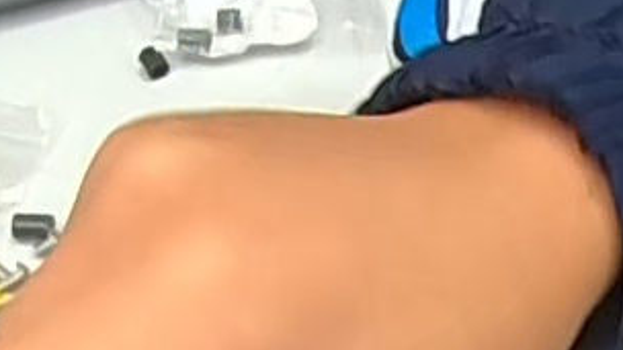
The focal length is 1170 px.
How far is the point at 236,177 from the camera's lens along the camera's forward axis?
168 mm

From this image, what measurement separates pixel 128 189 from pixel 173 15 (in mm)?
199

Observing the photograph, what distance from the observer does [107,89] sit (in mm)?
346

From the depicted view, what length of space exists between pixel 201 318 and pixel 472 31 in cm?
11.7

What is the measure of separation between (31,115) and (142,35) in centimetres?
4.4

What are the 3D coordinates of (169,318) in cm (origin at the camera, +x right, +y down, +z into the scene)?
(-1.9, 1.9, 15.2)

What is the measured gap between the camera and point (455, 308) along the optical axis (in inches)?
6.77

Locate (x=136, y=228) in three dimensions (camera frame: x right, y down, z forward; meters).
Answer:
(-0.024, 0.007, 0.162)

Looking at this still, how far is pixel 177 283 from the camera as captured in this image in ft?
0.50

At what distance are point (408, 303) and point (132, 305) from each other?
4.0cm

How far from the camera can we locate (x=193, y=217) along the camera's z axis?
158mm

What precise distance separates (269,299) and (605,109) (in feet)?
0.26

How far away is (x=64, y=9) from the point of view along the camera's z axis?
363mm

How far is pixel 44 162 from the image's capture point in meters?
0.33

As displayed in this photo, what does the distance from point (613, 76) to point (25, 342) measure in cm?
11.2

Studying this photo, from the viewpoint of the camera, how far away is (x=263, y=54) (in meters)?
0.35

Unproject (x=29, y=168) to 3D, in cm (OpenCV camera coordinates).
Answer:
(-7.9, -0.2, 32.8)

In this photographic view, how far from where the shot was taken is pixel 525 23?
0.23m
